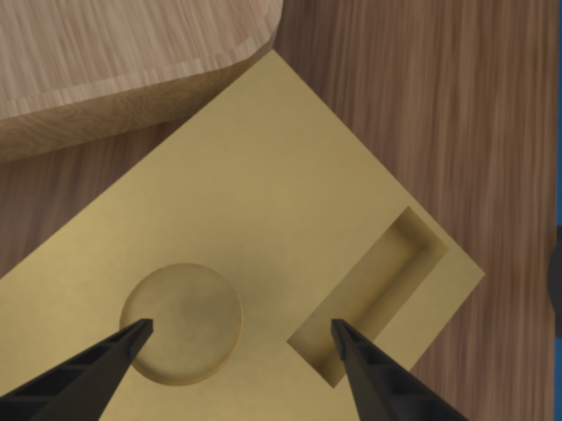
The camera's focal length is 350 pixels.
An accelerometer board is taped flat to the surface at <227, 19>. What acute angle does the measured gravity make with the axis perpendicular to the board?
0°

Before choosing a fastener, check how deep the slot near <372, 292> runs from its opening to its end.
2 cm

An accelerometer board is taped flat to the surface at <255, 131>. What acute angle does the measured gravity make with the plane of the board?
90°

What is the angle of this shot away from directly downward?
13°

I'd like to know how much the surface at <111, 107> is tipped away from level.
90°

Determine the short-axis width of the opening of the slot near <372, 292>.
3 cm

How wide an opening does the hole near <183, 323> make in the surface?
5 cm

